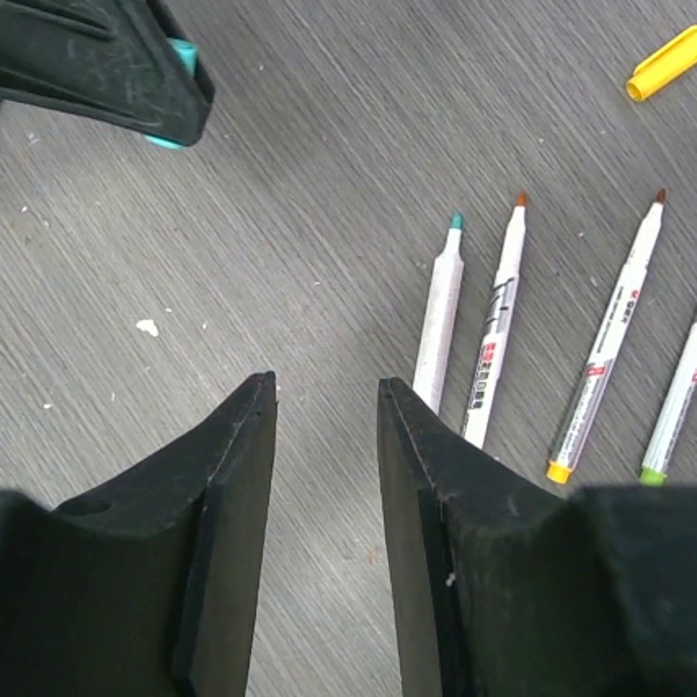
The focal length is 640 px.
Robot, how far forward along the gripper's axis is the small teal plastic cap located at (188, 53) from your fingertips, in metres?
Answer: I'd say 0.095 m.
